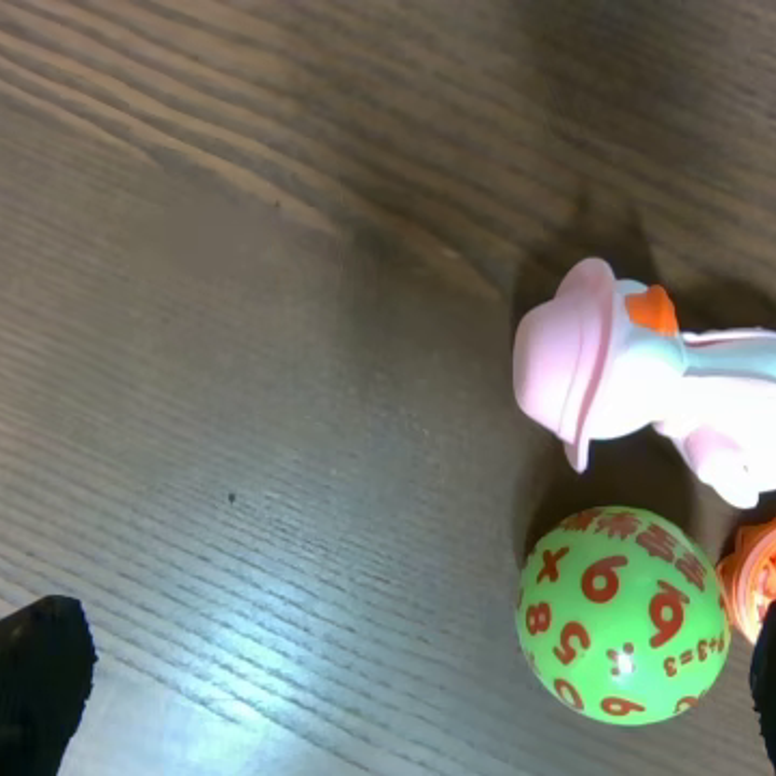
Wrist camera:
In image terms, to be aligned with the gripper, the white-and-pink toy must travel to the left.
In this photo, the way the white-and-pink toy must go, left or right, to reach the pink hat is left.
